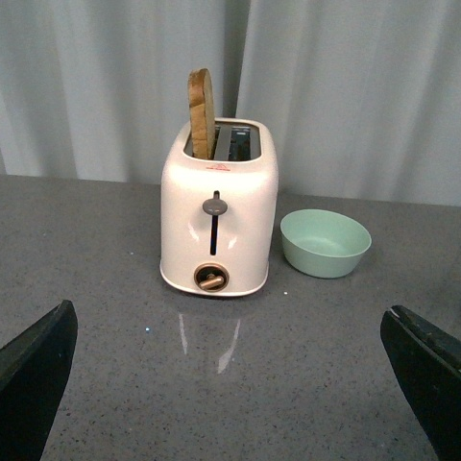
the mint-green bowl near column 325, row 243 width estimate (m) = 0.113
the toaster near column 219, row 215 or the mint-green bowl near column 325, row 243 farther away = mint-green bowl
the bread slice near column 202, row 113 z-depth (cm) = 41.5
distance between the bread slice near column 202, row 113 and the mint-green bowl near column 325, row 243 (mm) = 284
